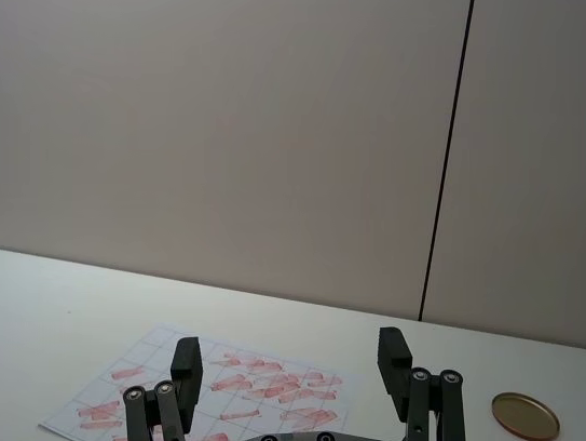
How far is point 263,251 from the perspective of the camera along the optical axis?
2.219 feet

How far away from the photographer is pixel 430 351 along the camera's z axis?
57.9cm

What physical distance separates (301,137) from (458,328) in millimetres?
370

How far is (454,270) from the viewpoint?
615 millimetres

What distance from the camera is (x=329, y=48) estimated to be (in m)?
0.54

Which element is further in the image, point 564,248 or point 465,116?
point 564,248

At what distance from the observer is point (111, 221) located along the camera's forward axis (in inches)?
28.40

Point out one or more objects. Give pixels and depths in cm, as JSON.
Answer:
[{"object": "paper", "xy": [214, 391], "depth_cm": 49.0}]

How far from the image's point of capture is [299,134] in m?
0.59

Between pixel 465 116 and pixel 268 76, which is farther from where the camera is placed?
pixel 268 76

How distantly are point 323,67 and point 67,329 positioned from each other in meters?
0.50

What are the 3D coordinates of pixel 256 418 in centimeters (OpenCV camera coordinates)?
(-4.0, 21.8, 45.7)

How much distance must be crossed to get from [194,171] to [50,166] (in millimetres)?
268

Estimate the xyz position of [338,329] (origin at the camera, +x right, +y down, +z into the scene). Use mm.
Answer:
(66, 158, 615)

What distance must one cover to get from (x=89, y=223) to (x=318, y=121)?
1.467 ft

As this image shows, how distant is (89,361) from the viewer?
52.4 cm

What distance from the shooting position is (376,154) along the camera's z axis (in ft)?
1.89

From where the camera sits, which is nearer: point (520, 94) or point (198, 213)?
point (520, 94)
